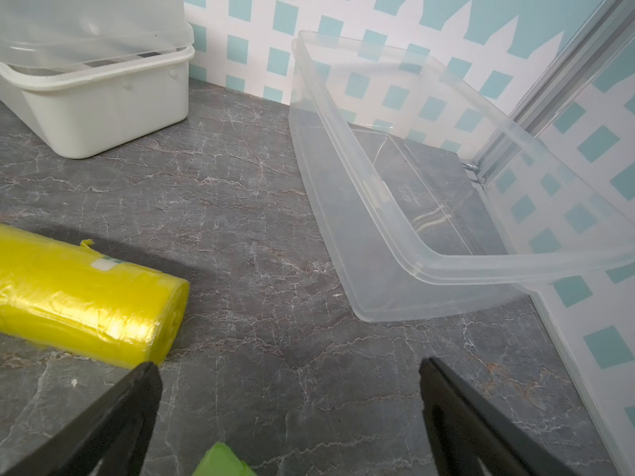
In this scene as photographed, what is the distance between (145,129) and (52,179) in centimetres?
9.3

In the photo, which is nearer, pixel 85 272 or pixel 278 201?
pixel 85 272

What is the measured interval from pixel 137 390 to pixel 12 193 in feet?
0.780

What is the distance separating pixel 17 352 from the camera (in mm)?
134

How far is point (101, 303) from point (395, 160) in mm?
373

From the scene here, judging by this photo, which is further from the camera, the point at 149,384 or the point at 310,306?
the point at 310,306

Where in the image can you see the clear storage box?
[510,268]

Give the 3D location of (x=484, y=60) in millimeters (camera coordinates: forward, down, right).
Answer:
(386, -226, 225)

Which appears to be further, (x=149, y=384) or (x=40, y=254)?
(x=40, y=254)

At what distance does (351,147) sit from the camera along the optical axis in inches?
7.28

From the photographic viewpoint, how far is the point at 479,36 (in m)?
0.367

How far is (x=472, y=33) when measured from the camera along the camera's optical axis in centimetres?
36.4

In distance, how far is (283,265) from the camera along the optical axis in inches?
8.86

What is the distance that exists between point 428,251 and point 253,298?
0.406 feet

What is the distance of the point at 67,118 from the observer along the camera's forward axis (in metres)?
0.190

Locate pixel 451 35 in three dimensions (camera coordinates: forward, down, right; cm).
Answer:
(36.6, -24.9, 17.3)

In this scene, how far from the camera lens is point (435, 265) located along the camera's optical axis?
0.471ft

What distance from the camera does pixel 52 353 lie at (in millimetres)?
140
